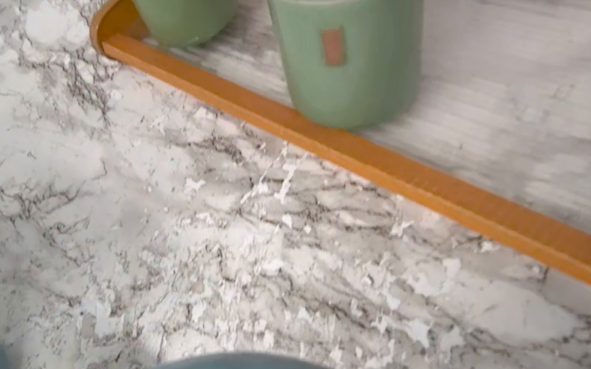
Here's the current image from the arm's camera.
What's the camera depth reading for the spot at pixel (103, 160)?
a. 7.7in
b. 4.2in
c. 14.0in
c. 14.0in
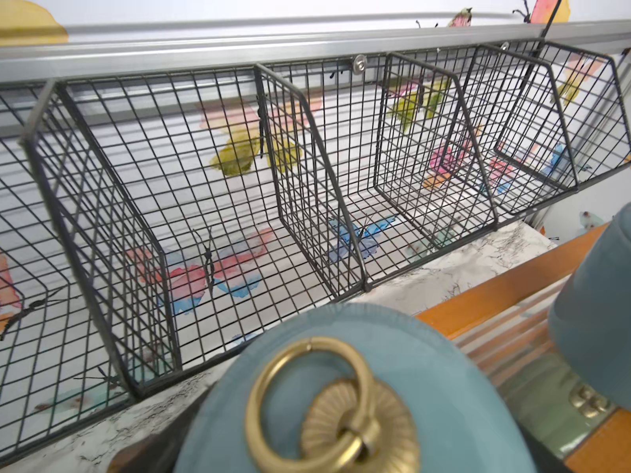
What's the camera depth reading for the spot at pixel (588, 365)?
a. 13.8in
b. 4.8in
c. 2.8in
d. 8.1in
b. 4.8in
